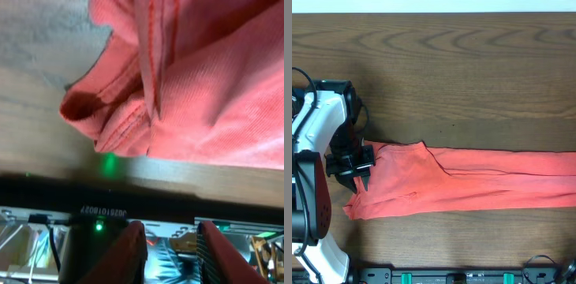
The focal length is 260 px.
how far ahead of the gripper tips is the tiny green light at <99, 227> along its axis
~12.4 cm.
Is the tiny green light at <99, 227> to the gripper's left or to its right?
Left.
